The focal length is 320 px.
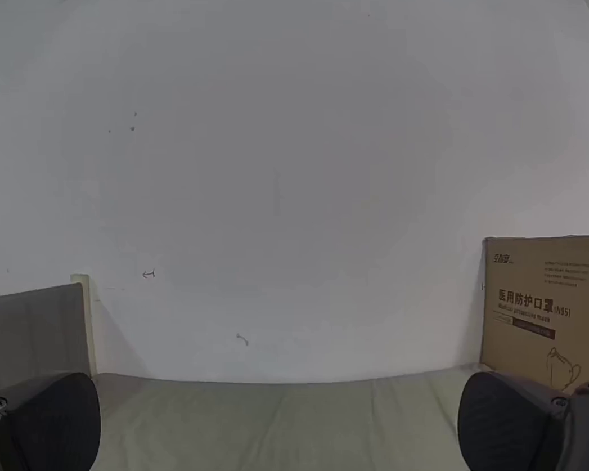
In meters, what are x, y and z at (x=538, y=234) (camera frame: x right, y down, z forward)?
(1.035, 0.011, 1.110)

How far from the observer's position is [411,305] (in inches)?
42.63

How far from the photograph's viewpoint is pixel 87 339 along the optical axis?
3.193 feet

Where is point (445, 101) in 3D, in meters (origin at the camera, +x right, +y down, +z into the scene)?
(0.606, -0.524, 1.106)

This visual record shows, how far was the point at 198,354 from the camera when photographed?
3.437 ft

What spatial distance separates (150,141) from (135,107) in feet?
0.555

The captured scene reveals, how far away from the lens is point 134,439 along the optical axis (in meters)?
0.626

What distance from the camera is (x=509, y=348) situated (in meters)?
0.919

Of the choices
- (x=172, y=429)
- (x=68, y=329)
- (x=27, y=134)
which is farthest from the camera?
(x=27, y=134)

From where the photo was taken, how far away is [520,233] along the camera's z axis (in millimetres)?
1107

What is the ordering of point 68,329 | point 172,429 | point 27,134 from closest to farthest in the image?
point 172,429, point 68,329, point 27,134

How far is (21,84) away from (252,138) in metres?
1.229

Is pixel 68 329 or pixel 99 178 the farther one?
pixel 99 178

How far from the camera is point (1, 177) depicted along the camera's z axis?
1028 mm

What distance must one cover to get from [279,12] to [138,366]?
1.495 meters

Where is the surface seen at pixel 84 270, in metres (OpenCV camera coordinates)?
(-0.790, 0.143, 1.036)

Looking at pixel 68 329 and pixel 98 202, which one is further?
pixel 98 202

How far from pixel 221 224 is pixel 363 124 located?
2.016ft

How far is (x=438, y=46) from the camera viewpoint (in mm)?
1111

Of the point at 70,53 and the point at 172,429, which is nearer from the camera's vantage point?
the point at 172,429

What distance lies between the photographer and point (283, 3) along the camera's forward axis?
43.15 inches

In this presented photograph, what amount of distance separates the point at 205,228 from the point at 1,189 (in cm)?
102.8

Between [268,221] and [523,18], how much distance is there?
167.1 cm
